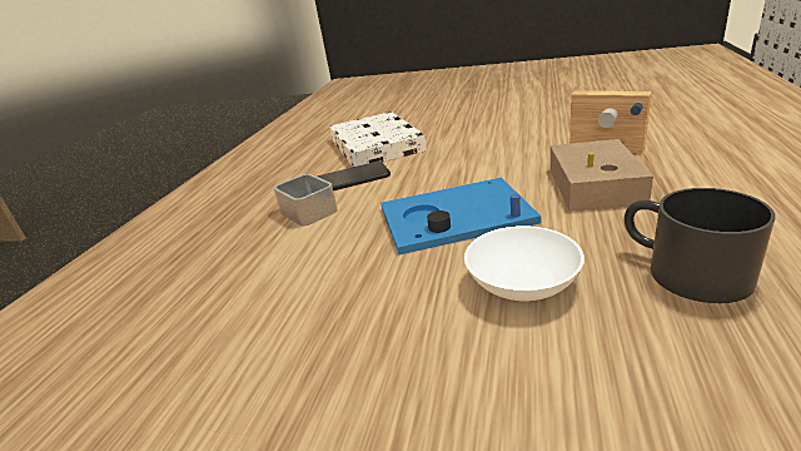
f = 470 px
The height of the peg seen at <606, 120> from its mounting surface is 2.2 centimeters.
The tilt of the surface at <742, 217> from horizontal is 90 deg.
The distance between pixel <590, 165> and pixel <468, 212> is 17.6 centimeters.
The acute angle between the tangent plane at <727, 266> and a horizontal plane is 90 deg.
